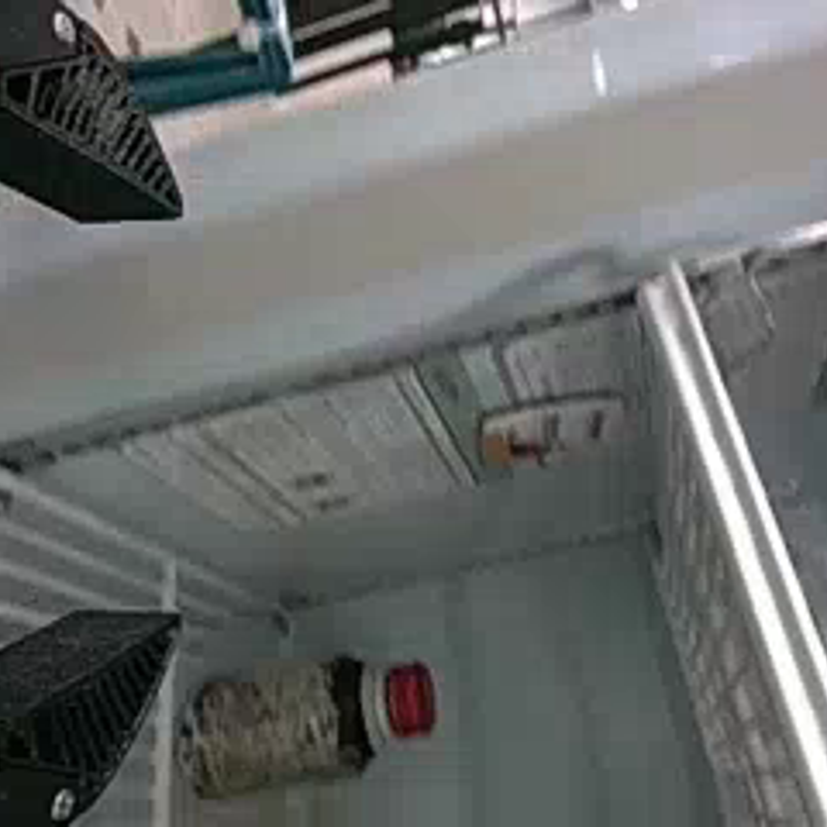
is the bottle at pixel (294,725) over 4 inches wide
no
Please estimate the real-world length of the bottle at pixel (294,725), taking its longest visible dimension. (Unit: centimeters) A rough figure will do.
13
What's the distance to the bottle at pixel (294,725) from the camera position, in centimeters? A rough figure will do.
37
